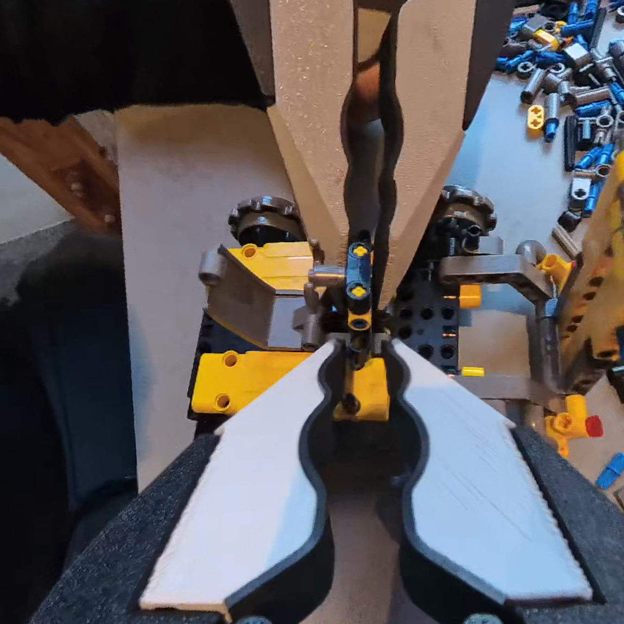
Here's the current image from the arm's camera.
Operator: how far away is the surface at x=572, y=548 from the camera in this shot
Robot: 0.060 meters
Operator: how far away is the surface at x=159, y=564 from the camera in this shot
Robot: 0.066 meters
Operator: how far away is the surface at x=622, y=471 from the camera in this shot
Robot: 0.142 meters
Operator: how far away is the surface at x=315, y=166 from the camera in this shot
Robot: 0.149 meters
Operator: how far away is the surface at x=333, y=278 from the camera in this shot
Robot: 0.141 meters
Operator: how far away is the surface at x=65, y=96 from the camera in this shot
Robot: 0.313 meters
